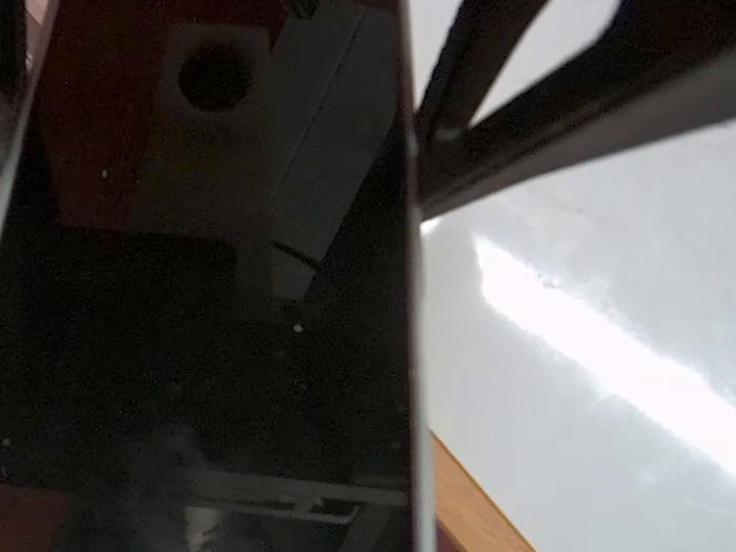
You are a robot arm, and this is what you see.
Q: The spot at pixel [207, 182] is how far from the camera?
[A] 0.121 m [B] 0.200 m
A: [A]
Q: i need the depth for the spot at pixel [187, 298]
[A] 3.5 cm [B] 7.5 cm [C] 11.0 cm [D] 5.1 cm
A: [C]
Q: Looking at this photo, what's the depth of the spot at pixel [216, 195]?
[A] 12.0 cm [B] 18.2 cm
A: [A]
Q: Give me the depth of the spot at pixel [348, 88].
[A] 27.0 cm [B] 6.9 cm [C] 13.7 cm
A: [C]
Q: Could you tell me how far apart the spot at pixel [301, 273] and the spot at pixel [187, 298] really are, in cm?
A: 1.9 cm
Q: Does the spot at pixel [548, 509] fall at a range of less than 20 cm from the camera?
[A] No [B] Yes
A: [A]
